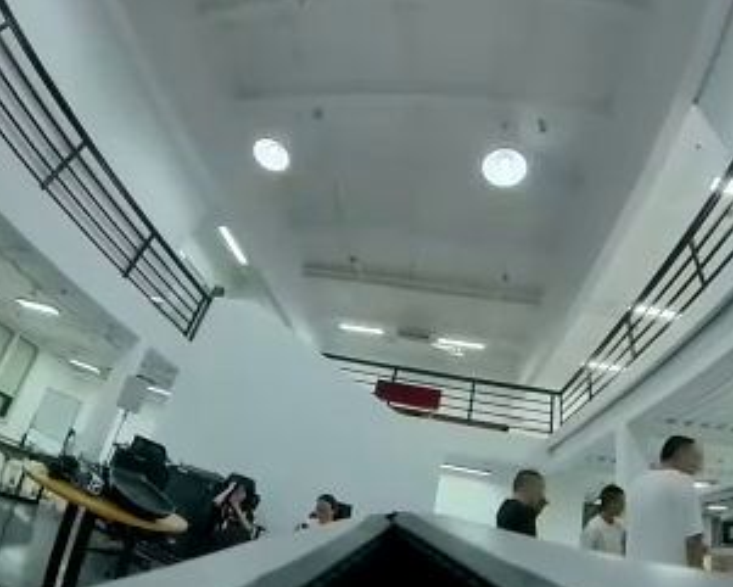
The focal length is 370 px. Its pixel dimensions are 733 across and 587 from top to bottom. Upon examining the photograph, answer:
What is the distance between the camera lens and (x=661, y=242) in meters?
4.769

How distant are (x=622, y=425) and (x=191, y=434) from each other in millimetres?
4871

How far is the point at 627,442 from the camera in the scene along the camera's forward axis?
2997mm

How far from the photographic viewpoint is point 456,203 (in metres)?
5.824

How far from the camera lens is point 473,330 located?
27.765ft

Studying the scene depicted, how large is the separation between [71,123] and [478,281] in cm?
674.7

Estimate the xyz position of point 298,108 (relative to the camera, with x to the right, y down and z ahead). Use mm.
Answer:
(-989, -2704, 5111)

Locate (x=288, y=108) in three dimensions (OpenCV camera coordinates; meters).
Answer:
(-1.141, -2.735, 5.155)

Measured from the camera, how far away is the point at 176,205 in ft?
16.627

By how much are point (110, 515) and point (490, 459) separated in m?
4.922

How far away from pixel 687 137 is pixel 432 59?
334.7cm

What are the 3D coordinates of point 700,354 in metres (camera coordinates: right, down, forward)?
(2.367, 0.367, 2.027)

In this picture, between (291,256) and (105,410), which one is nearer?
(105,410)

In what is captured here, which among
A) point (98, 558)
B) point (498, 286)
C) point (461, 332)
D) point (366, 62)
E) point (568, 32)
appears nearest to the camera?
point (98, 558)

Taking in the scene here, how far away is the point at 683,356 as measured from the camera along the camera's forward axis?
2.229 meters

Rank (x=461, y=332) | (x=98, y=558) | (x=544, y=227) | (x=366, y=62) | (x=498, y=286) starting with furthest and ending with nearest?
(x=461, y=332), (x=498, y=286), (x=544, y=227), (x=366, y=62), (x=98, y=558)

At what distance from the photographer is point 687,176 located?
154.36 inches

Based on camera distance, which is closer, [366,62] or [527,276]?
[366,62]

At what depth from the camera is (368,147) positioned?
542.4 centimetres

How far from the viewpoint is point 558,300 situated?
652.2 cm

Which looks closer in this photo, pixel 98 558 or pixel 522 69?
pixel 98 558

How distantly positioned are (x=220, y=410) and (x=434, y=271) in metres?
4.748

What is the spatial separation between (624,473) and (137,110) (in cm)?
684.2
